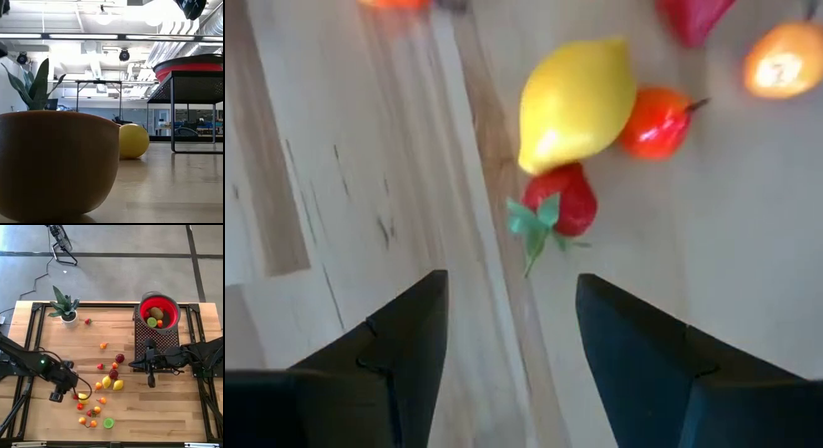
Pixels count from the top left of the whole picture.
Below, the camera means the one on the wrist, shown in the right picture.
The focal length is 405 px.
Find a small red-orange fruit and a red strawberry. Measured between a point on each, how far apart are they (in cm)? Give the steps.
Small red-orange fruit: at (658, 121), depth ≈ 16.6 cm
Red strawberry: at (563, 203), depth ≈ 16.7 cm
Difference across the image ≈ 5.2 cm
Depth difference = 16.7 − 16.6 = 0.1 cm
Straight-line distance = √(difference across the image² + depth difference²) = √(5.2² + 0.1²) = 5.2 cm
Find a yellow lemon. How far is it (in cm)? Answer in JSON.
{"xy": [576, 101], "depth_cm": 15.1}
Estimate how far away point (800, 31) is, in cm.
16.6
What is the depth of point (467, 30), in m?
0.18
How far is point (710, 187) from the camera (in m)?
0.20
